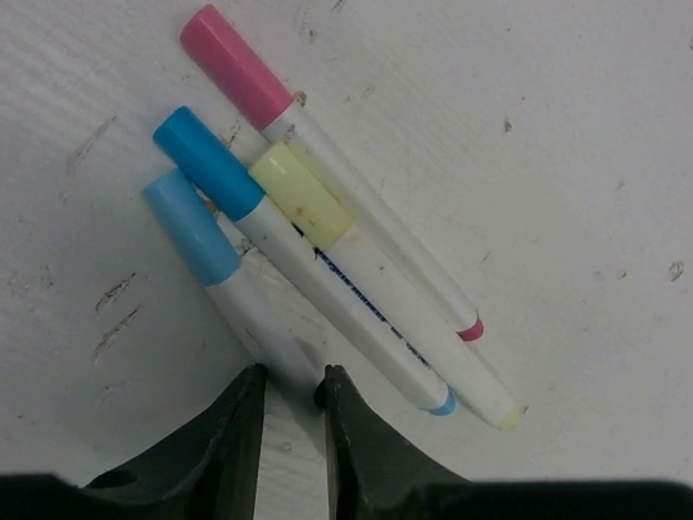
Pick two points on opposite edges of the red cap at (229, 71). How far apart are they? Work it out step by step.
Real span ≈ 1.2 cm
Edge pixels: (216, 83), (252, 51)
Span in pixels = √((252 - 216)² + (83 - 51)²) = 48 px
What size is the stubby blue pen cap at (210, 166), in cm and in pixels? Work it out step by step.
Real span ≈ 3.0 cm
Edge pixels: (166, 119), (252, 209)
Span in pixels = √((252 - 166)² + (209 - 119)²) = 124 px
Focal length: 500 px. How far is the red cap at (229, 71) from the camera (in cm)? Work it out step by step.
Distance = focal length · real span / span in pixels = 500 · 1.2 / 48 = 12.5 cm
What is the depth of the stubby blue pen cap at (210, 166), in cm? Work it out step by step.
Distance = focal length · real span / span in pixels = 500 · 3.0 / 124 = 12.1 cm
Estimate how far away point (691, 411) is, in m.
0.211
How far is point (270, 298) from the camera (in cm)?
14.7
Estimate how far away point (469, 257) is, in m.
0.164
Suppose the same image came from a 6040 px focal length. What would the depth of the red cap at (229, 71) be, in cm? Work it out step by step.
Distance = focal length · real span / span in pixels = 6040 · 1.2 / 48 = 151.0 cm
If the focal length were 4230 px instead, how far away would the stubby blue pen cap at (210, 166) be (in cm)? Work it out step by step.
Distance = focal length · real span / span in pixels = 4230 · 3.0 / 124 = 102.3 cm
